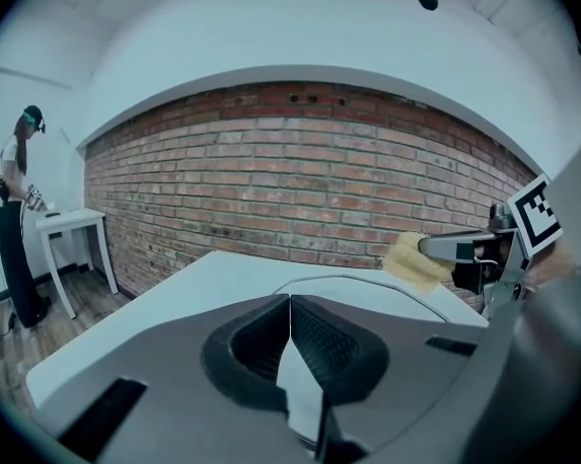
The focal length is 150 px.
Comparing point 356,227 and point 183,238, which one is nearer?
point 356,227

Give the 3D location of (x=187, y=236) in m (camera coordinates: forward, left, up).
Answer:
(0.671, 0.508, -0.029)

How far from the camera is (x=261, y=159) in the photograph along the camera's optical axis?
0.555m

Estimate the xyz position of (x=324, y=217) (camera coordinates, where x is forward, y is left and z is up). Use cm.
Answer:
(57.5, -13.2, 5.6)

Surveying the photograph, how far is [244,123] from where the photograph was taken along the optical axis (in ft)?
1.732

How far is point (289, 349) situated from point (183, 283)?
284 mm

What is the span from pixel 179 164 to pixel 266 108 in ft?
1.573

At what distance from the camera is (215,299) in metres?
0.293

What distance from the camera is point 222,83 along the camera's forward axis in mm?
431

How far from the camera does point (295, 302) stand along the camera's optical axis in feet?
0.329

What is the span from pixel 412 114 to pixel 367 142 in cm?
26.6

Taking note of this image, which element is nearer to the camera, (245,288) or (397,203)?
(245,288)

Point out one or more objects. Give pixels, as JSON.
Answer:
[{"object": "person", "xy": [11, 225]}]

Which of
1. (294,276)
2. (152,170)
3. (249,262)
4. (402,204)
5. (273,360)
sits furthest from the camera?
(152,170)

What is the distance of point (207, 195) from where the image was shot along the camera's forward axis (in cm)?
61.3

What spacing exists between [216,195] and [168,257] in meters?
0.485

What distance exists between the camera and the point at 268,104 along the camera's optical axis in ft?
1.642

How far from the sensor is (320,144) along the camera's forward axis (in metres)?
0.518
